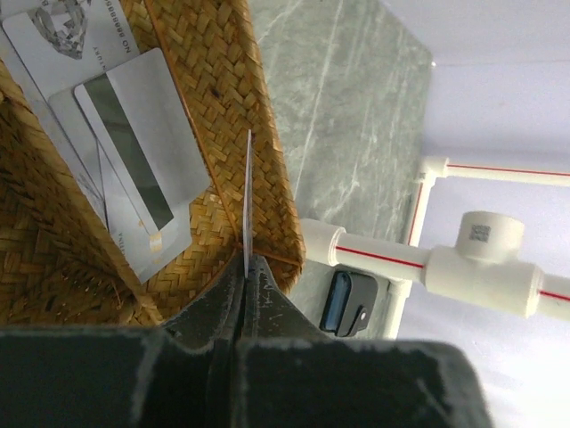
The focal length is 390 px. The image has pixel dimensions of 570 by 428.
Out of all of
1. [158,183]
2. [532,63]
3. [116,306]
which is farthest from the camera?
[532,63]

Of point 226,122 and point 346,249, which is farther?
point 346,249

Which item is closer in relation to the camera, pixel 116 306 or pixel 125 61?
pixel 116 306

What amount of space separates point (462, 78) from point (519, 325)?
1.361 ft

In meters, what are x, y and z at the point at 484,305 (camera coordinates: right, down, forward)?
(0.128, 0.058, 0.251)

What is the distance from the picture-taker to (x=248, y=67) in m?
0.175

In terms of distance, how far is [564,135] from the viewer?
23.01 inches

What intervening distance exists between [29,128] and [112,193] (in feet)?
0.288

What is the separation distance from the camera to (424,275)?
0.269 metres

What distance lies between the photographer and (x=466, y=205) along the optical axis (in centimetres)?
67.3

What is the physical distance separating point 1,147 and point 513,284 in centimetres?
26.8

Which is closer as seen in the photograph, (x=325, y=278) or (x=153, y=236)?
(x=153, y=236)

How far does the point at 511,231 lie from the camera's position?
24.6 centimetres

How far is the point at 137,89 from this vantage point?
0.186 meters

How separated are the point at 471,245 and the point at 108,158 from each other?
0.222 m

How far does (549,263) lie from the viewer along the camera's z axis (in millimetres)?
610

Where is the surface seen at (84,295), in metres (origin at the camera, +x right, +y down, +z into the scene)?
(-0.082, 0.033, 0.152)

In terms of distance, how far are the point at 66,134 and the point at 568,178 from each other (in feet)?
2.043

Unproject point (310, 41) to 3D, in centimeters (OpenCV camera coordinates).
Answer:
(2.1, -14.2, 31.7)

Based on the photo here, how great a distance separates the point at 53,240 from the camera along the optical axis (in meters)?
0.163

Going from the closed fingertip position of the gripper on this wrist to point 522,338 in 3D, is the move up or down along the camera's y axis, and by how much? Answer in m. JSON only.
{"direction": "down", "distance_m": 0.184}

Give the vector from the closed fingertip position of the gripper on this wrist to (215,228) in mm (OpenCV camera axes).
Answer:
(-34, -9, 108)

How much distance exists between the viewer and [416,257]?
0.274m

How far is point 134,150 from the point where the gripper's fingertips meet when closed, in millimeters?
90

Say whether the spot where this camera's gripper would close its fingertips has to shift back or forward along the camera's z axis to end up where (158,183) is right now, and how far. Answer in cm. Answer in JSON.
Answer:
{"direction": "forward", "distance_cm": 5.7}

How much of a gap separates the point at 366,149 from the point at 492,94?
0.317 m

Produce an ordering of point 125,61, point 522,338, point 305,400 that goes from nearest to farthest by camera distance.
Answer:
point 305,400 < point 125,61 < point 522,338
